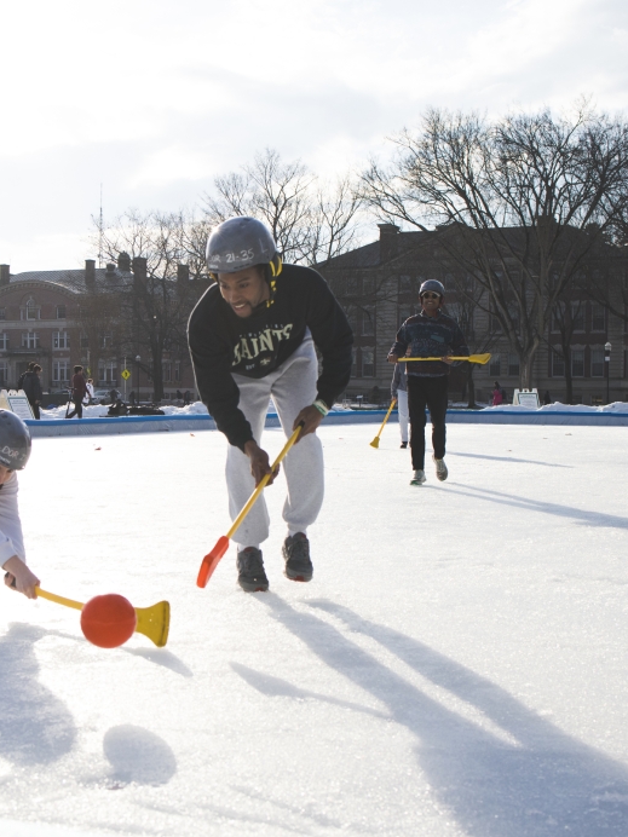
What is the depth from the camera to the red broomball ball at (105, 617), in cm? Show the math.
Opposite edges: (80, 620), (136, 620)
Physical size across the line of sight ≈ 16.0 cm
Size in the image = 136 - 80 = 56 px
Focal length ≈ 950 px
Distance = focal length × physical size / size in the image = 950 × 16.0 / 56 = 271.4 cm
